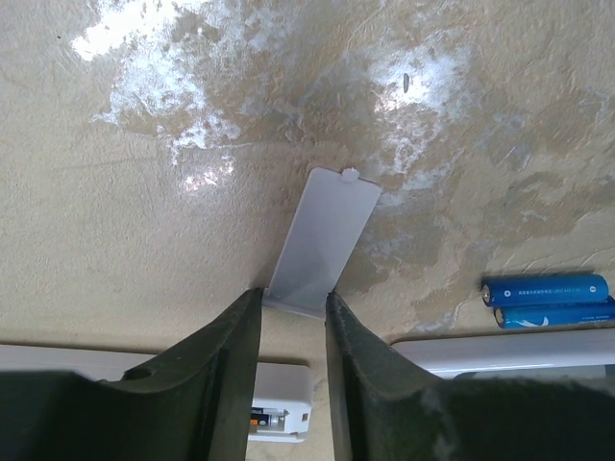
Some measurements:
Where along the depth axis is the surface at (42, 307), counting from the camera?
roughly 0.154m
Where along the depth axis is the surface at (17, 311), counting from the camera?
roughly 0.155m
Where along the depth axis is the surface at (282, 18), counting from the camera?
roughly 0.094m
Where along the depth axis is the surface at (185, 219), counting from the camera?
roughly 0.129m
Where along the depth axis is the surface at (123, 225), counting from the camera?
roughly 0.130m
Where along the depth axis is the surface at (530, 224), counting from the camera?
roughly 0.130m
